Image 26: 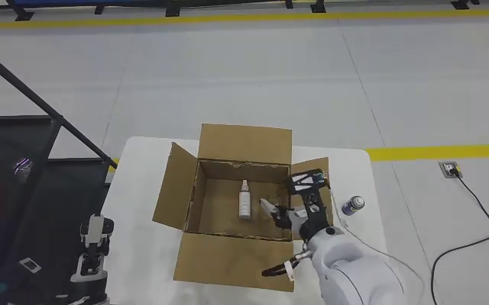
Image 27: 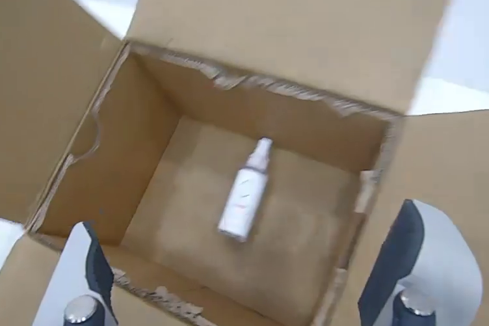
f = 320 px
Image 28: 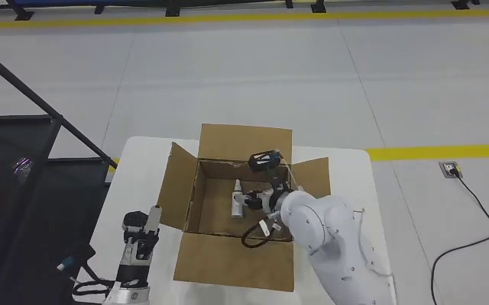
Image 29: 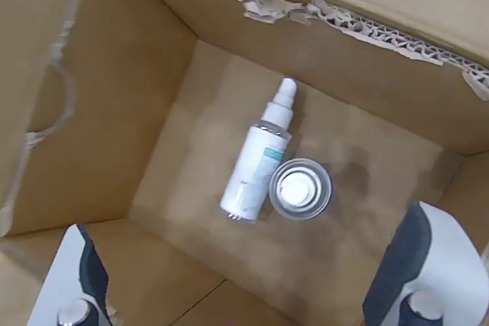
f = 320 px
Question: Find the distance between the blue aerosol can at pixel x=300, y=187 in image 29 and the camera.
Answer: 11.0 in.

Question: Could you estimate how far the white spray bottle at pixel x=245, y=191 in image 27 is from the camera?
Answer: 16.0 in.

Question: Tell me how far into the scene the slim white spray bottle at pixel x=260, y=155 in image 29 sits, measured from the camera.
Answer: 11.5 in.

